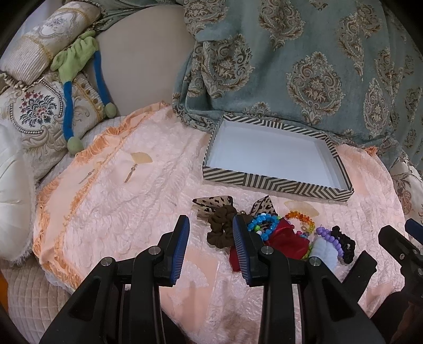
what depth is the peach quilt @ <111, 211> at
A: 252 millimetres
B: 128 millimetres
A
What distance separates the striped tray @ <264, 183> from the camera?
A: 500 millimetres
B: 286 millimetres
B
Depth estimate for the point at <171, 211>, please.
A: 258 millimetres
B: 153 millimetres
A
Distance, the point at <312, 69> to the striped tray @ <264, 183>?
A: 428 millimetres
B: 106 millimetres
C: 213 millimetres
A
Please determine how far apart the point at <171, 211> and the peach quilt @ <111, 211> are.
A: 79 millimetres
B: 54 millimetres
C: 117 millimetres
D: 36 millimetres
C
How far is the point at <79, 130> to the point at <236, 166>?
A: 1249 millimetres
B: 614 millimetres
B
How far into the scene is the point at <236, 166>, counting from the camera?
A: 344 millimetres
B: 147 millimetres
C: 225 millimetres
A
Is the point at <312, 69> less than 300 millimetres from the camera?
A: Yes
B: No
B
